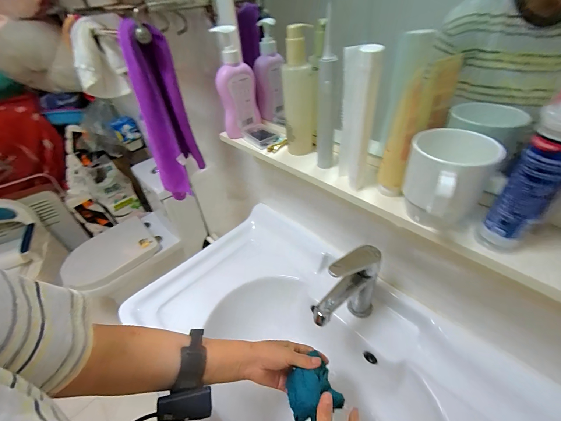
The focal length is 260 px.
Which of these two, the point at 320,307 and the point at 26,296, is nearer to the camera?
the point at 26,296

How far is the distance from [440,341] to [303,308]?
0.950 ft

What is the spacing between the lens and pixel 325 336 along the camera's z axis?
59.7 cm

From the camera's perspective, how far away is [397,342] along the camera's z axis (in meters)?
0.53

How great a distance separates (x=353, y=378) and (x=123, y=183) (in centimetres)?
193.7

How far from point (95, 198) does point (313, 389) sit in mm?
2101

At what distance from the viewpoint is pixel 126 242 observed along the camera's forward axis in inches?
73.25

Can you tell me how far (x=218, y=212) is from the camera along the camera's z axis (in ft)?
4.93

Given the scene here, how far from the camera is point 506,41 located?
0.63 meters

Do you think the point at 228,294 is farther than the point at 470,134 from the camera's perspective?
Yes

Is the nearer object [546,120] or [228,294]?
[546,120]

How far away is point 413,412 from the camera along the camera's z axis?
490 millimetres

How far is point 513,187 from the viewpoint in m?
0.25

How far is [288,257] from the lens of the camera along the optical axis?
28.01 inches

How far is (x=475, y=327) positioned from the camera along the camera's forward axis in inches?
18.88

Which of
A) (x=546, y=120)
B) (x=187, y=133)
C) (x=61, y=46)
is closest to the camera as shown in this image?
(x=546, y=120)

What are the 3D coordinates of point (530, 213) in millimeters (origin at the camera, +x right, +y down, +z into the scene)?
(244, 3, 253)

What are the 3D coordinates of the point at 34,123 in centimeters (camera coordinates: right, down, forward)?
(-168.6, -59.7, 178.1)

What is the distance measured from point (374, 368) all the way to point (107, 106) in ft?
7.07

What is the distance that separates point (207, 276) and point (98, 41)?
72.1 centimetres

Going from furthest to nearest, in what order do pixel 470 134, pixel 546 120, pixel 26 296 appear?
pixel 470 134, pixel 26 296, pixel 546 120

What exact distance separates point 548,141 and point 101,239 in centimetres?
221.6

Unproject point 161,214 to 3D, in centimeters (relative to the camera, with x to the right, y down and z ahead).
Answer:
(-73.2, 2.6, 159.1)
